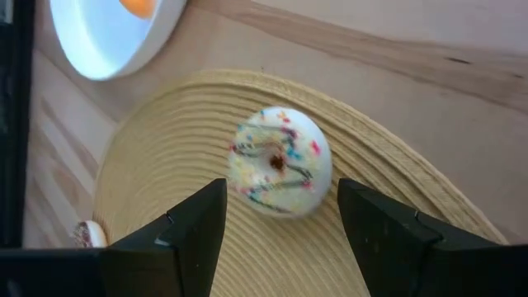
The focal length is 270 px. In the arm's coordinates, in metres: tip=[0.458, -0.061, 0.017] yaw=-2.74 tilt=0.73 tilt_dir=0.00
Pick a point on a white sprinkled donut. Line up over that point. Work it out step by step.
White sprinkled donut: at (280, 172)
Spot straight below the gripper: (289, 192)
Error right in the picture ≈ -0.004 m
Error up in the picture ≈ 0.007 m
Picture right, in the arm's axes = (cos(yaw), sin(yaw)) = (cos(-2.74), sin(-2.74)) = (-0.920, -0.391)
Picture up, in the arm's axes = (-sin(yaw), cos(yaw)) = (0.391, -0.920)
Move = error right · picture right + error up · picture up = -0.004 · (-0.920, -0.391) + 0.007 · (0.391, -0.920) = (0.006, -0.005) m
Goal = tip + move = (0.458, -0.061) + (0.006, -0.005) = (0.464, -0.066) m
Distance to move = √(0.006² + (-0.005)²) = 0.008 m
Lined up before moving (within 0.02 m)? 0.008 < 0.02, so yes
